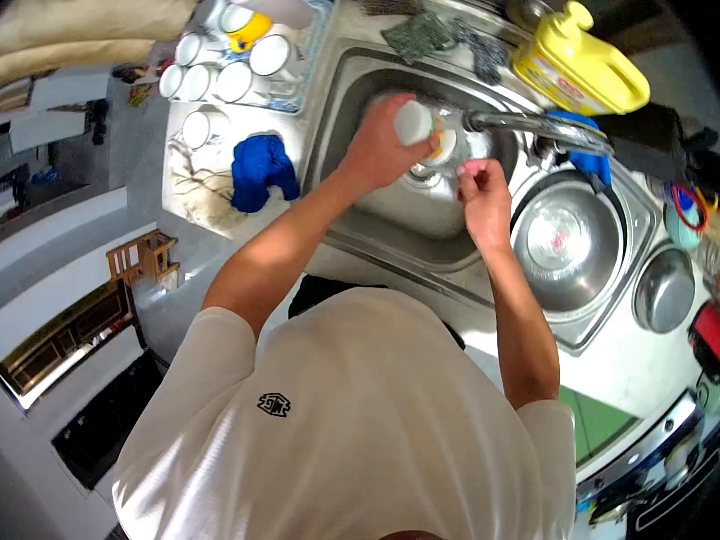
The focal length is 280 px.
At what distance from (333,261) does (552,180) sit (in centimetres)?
46.2

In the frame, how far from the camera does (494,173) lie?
1.099 feet

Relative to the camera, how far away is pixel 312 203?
12.77 inches

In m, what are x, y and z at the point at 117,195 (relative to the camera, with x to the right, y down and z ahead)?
(-1.640, -0.537, 1.299)

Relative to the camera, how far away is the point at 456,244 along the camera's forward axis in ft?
2.061

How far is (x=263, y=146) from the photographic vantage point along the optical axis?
0.456 metres

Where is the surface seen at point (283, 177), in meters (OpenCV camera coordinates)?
(-0.145, -0.182, 0.503)

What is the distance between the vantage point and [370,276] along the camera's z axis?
55.4cm

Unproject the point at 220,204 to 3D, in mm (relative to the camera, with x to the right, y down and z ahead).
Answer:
(-303, -146, 542)

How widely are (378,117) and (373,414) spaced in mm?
348

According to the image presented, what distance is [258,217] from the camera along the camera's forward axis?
1.864 ft

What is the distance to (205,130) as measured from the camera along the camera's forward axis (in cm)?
43.2

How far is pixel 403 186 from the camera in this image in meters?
0.632

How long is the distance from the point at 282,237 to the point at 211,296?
10.9cm

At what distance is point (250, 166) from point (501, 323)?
50.0 centimetres

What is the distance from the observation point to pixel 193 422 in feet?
0.489
